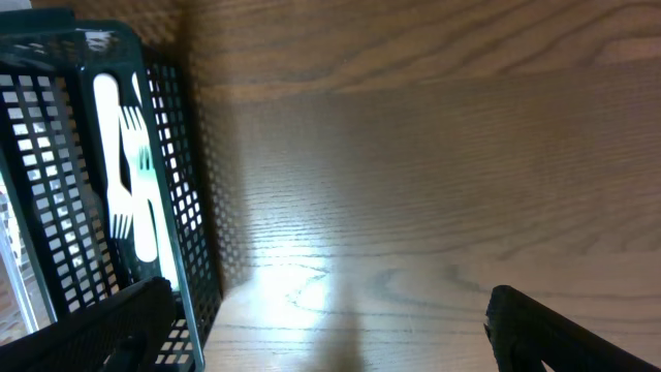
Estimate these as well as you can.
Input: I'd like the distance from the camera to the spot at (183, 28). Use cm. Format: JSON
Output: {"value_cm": 29.9}
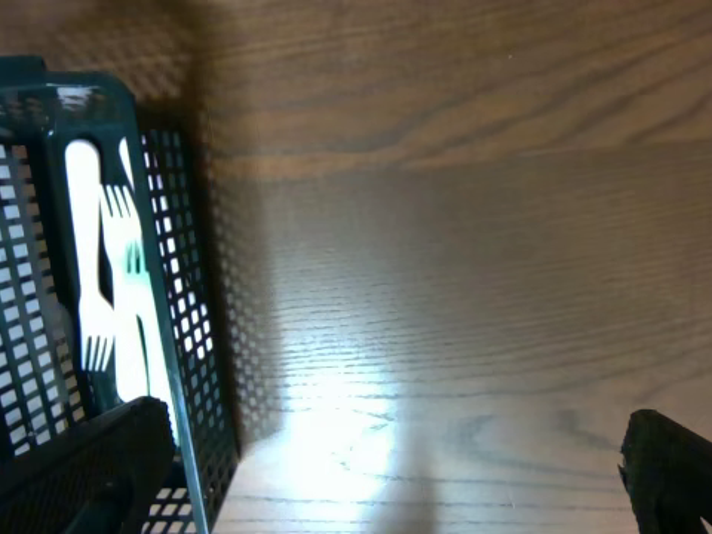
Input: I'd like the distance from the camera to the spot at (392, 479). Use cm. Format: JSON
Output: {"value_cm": 36.5}
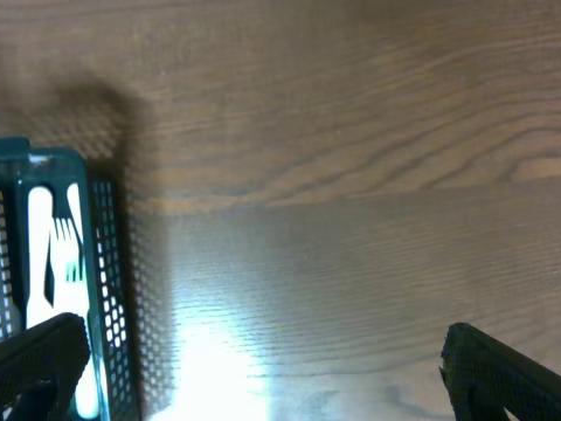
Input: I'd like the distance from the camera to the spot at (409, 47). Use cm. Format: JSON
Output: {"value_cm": 34.3}
